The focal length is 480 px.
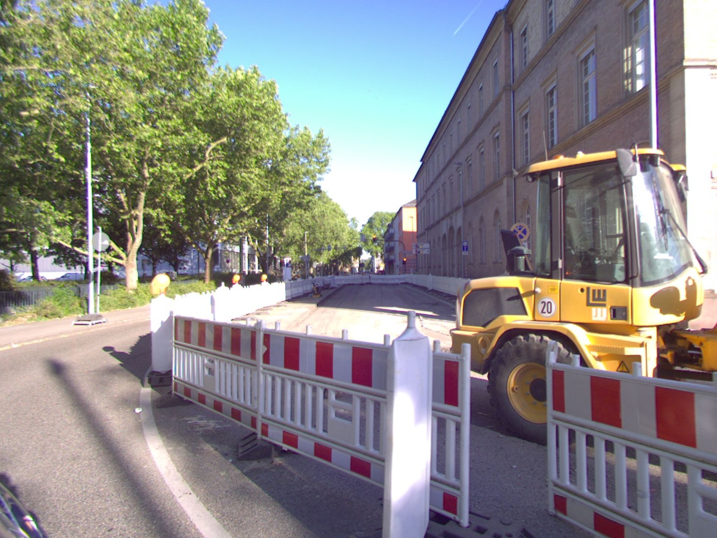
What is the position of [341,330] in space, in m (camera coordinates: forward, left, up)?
(14.37, 0.49, -1.81)

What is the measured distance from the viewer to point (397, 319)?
57.6 feet

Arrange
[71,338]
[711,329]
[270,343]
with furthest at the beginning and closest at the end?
[71,338]
[270,343]
[711,329]

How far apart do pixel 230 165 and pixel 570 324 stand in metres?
22.3

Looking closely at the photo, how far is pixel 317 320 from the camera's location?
17505 millimetres

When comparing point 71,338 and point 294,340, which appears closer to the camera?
point 294,340

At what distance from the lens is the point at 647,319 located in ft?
13.1

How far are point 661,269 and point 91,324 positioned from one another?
51.2 feet

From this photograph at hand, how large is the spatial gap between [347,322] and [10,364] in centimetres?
960

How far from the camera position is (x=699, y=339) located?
408 cm

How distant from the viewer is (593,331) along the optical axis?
14.5ft

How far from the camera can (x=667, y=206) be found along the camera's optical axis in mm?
4085

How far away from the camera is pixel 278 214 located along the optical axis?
3895cm

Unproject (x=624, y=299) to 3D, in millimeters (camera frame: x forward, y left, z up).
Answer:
(4098, -2340, -262)

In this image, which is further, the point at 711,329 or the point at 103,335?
the point at 103,335

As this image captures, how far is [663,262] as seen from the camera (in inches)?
162

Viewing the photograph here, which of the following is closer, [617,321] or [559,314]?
[617,321]

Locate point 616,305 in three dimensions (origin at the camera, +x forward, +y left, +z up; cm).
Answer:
(412, -228, -32)

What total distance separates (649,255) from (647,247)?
0.39 ft

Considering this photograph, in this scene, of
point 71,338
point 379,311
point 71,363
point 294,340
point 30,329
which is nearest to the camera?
point 71,363

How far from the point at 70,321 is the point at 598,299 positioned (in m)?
17.6

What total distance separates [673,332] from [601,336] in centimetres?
77

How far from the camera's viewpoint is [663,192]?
414cm
